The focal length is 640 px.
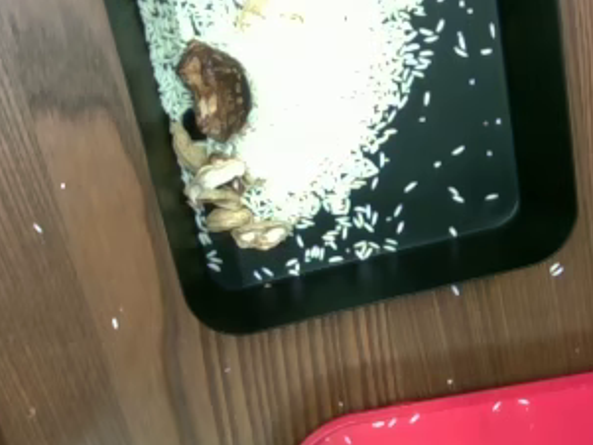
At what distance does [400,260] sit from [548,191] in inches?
3.29

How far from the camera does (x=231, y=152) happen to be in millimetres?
316

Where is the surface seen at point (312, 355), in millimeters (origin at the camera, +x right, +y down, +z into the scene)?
(9, 73, 348)

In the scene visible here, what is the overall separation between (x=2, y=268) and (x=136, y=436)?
11.4cm

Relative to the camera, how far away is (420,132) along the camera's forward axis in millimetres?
327

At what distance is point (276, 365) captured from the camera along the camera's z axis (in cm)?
34.7

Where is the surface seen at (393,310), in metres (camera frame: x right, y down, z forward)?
(0.053, 0.048, 0.347)

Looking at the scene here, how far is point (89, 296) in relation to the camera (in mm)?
330

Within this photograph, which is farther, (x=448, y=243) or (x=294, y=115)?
(x=448, y=243)

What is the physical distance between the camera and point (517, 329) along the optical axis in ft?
1.17

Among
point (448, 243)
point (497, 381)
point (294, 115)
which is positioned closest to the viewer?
point (294, 115)

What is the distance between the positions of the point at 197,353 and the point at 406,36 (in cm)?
19.5

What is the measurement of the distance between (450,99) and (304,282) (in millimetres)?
119

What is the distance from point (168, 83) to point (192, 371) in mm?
150

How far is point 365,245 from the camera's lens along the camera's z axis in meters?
0.34

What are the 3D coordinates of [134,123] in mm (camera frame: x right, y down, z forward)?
(-79, -48, 317)

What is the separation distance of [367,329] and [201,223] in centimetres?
10.7

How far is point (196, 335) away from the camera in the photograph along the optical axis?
34.0 centimetres

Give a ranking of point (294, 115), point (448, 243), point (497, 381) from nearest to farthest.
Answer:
1. point (294, 115)
2. point (448, 243)
3. point (497, 381)

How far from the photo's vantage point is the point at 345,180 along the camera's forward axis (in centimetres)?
32.6

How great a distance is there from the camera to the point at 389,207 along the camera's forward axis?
0.33 metres

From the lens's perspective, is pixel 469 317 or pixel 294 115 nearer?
pixel 294 115
